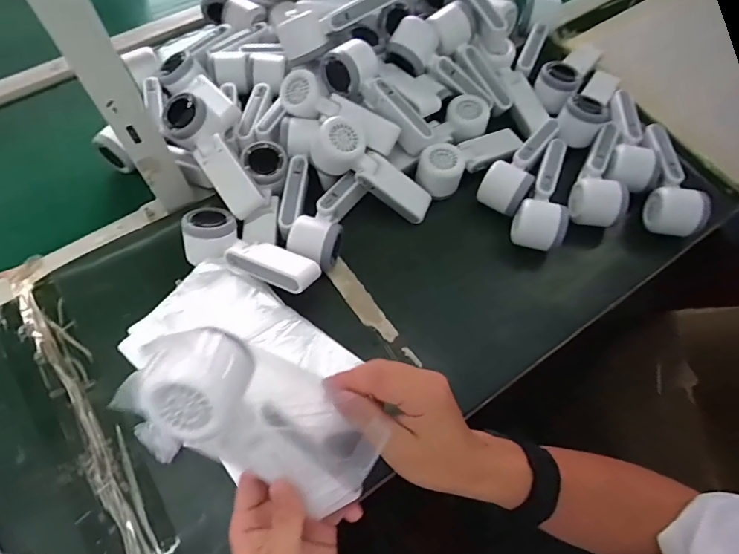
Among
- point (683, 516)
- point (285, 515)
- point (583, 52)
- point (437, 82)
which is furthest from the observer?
point (583, 52)

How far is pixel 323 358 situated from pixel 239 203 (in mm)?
211

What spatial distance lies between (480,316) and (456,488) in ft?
1.00

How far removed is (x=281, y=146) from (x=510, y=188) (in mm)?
292

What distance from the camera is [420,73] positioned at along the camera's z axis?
62.8cm

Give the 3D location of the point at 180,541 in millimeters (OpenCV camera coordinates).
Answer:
(-177, 247, 435)

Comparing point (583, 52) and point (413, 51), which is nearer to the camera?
point (413, 51)

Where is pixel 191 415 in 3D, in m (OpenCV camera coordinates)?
(-0.110, 0.086, 0.287)

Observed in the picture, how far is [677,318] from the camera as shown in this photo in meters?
0.77

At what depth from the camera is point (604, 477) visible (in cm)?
38.9

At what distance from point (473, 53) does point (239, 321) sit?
0.48 meters

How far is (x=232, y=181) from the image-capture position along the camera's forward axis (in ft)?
1.77

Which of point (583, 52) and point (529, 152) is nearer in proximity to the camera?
point (529, 152)

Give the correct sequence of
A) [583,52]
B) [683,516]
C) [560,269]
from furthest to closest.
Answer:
[583,52] → [560,269] → [683,516]

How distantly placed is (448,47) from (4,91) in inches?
26.58

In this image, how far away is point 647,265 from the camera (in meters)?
0.61

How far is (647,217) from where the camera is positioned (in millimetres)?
594

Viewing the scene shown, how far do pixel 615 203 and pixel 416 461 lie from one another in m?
0.42

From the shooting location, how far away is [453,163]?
590 millimetres

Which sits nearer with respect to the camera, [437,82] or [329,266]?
[329,266]

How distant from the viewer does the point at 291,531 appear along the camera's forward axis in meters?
0.33

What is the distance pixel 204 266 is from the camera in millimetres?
509

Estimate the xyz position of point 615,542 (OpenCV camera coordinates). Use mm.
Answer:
(202, 218, 381)
